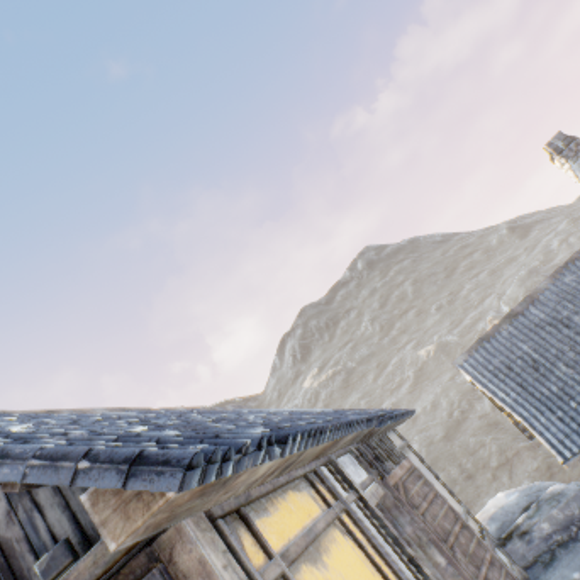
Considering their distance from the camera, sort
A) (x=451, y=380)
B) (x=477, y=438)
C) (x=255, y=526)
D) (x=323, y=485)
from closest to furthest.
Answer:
(x=255, y=526)
(x=323, y=485)
(x=477, y=438)
(x=451, y=380)

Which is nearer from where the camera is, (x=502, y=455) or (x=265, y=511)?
(x=265, y=511)

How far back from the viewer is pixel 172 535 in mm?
2950

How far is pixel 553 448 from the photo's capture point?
40.7 feet

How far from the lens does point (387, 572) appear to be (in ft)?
16.8

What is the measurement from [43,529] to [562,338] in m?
13.6

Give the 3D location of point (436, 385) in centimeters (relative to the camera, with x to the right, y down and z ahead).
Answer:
(1629, 1078, 6469)

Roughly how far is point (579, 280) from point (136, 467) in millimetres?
14873

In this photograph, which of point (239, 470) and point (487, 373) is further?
point (487, 373)

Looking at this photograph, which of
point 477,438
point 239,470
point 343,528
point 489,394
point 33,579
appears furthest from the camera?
point 477,438

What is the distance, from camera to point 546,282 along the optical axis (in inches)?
596

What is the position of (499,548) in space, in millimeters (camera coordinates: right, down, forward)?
(4319, 5428, 12211)

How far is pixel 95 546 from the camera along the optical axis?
2692mm

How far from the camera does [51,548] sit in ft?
9.22

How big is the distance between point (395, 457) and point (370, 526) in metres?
4.82

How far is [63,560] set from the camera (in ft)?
8.94

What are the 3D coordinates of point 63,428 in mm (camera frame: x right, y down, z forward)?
(-1696, 1016, 3909)

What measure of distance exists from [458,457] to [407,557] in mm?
44877

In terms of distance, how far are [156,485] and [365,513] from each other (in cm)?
440

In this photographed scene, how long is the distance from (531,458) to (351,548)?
41.3 m

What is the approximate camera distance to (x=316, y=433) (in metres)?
3.98

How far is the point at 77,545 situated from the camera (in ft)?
9.10

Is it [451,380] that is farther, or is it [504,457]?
[451,380]
